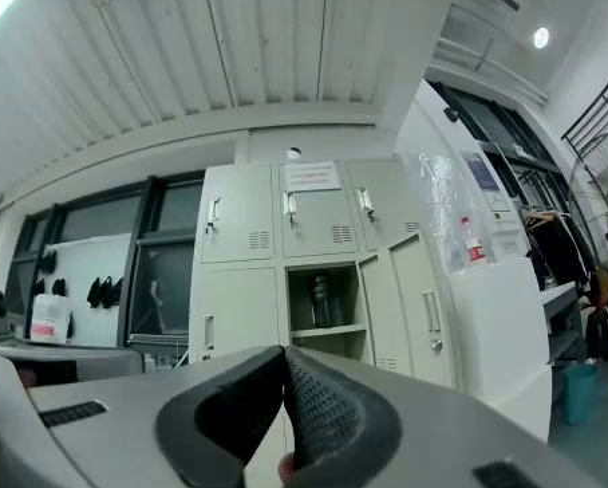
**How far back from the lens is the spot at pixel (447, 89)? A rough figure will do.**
297 centimeters

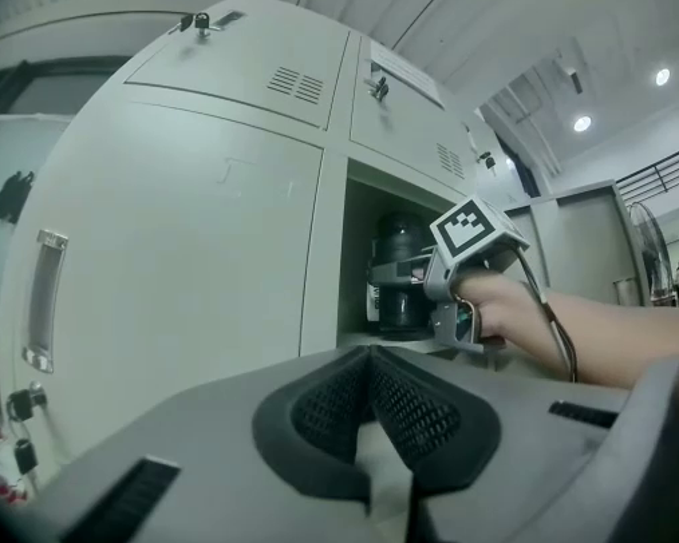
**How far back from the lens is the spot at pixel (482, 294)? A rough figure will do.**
17 centimeters

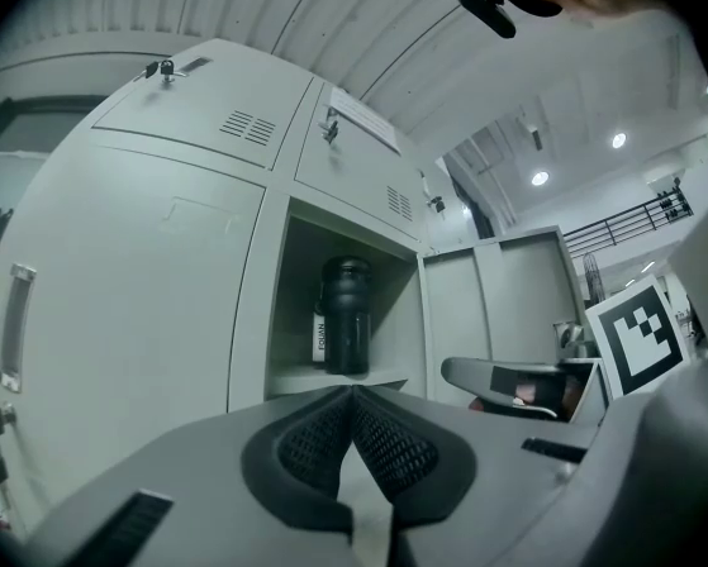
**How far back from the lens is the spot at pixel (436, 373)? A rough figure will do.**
29 centimeters

